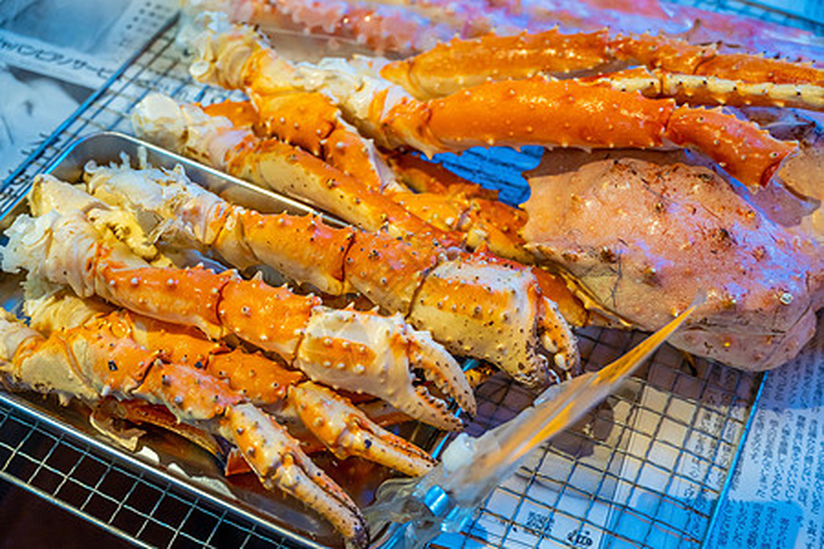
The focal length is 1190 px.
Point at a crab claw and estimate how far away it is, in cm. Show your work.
Pixel: (383, 363)
Edge pixels: (306, 330), (473, 401)
Size in the image = √((473 − 306)² + (401 − 330)²) = 181 px
Real size ≈ 8.3 cm
Depth = focal length × real size ÷ size in the image = 1190 × 8.3 ÷ 181 = 54.6 cm
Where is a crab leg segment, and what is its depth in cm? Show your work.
Pixel: (462, 107)
Edge pixels: (193, 68), (791, 150)
Size in the image = √((791 − 193)² + (150 − 68)²) = 604 px
Real size ≈ 31.9 cm
Depth = focal length × real size ÷ size in the image = 1190 × 31.9 ÷ 604 = 62.8 cm
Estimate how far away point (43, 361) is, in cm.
56.7
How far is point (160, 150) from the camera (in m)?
0.67
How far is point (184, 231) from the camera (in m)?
0.59
